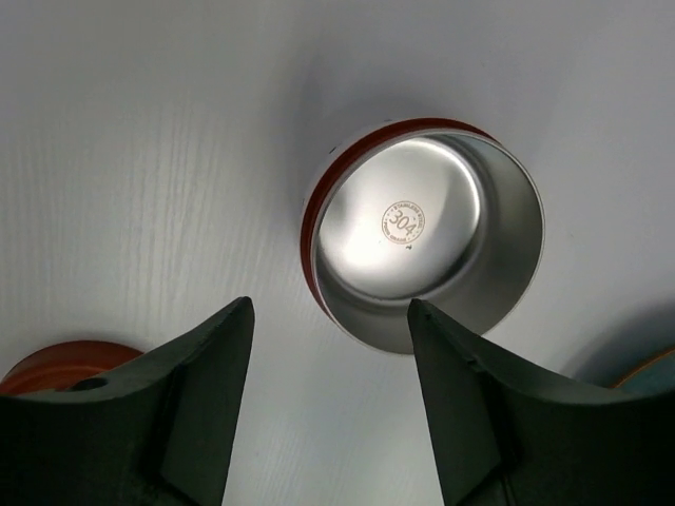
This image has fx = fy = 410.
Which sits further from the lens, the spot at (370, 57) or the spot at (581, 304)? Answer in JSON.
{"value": "spot at (581, 304)"}

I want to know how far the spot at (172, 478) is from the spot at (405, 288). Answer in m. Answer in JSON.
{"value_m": 0.187}

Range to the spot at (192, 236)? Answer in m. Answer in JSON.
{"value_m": 0.220}

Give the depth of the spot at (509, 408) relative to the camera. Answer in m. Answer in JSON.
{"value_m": 0.068}

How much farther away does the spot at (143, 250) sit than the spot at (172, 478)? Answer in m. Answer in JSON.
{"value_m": 0.142}

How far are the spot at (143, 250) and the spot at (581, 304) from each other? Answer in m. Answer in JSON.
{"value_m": 0.273}

